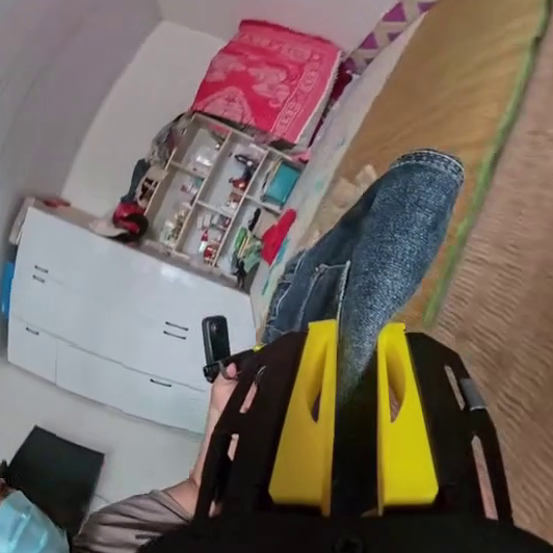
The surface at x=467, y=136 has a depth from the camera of 17.2 in.
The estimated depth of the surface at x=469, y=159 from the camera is 16.1 in.
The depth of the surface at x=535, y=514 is 4.6 in.
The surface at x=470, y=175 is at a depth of 15.4 in.
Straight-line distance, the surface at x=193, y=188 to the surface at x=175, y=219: 12.3 in.
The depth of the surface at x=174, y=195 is 103.0 in.
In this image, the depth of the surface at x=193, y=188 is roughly 102.9 in.
